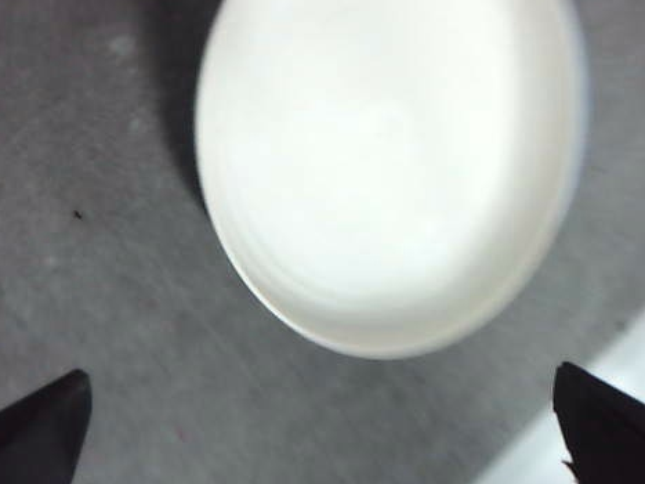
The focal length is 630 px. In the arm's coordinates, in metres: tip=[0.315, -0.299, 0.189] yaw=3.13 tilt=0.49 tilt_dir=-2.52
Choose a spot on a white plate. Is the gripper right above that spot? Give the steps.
White plate: pixel (390, 108)
Spot straight below the gripper: (179, 277)
Offset right in the image: about 0.098 m
Offset up in the image: about 0.075 m
Image right, in the arm's axes = (cos(yaw), sin(yaw)) = (cos(3.13), sin(3.13)) = (-1.000, 0.012)
Image up, in the arm's axes = (-sin(yaw), cos(yaw)) = (-0.012, -1.000)
Move = offset right * image right + offset up * image up = 0.098 * (-1.000, 0.012) + 0.075 * (-0.012, -1.000) = (-0.099, -0.074) m
New position = tip + move = (0.315, -0.299) + (-0.099, -0.074) = (0.216, -0.373) m
Distance to move = sqrt((-0.099)^2 + (-0.074)^2) = 0.124 m
Lined up (within 0.02 m)? 0.124 >= 0.02, so no
